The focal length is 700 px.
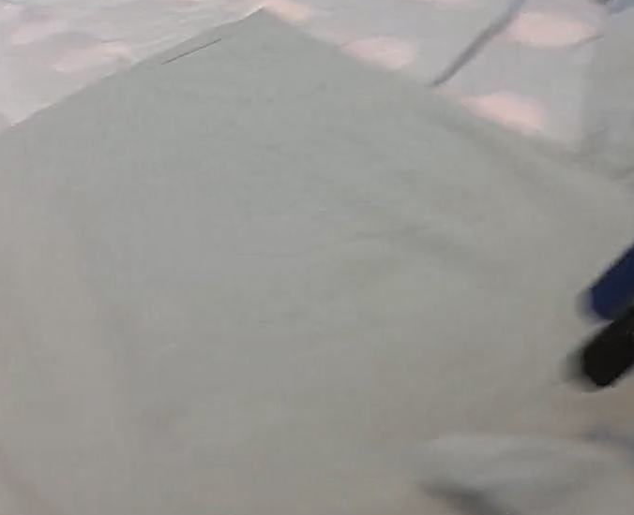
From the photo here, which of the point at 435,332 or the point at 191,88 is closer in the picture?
the point at 435,332

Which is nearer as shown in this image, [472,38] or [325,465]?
[325,465]

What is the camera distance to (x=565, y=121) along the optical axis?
472 millimetres

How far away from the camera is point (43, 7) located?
2.690 feet

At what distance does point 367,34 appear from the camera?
0.607 m

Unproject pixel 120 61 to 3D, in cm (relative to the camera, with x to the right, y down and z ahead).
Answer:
(-18.5, -19.1, 63.1)

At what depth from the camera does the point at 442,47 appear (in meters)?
0.572

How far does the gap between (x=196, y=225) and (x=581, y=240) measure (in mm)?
223

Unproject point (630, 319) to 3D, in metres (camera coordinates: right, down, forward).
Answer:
(0.106, 0.019, 0.220)

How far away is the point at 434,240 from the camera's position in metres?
0.382

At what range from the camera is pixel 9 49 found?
2.377 ft

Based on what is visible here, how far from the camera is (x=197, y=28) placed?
66.8 cm

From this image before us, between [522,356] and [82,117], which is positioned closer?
[522,356]

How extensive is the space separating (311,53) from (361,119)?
0.418ft

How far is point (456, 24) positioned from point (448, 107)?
16.1 centimetres

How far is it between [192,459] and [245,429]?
1.06 inches

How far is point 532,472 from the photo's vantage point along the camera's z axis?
0.268 meters

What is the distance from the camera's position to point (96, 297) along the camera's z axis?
14.80 inches

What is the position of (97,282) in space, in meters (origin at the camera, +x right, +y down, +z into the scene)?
(-0.125, 0.012, 0.385)

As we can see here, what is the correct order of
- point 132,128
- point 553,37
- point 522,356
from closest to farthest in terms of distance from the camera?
1. point 522,356
2. point 132,128
3. point 553,37

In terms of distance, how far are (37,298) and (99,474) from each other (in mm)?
135

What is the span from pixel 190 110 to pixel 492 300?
0.292 metres

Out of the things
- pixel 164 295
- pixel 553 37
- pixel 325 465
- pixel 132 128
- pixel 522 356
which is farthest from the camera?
pixel 553 37
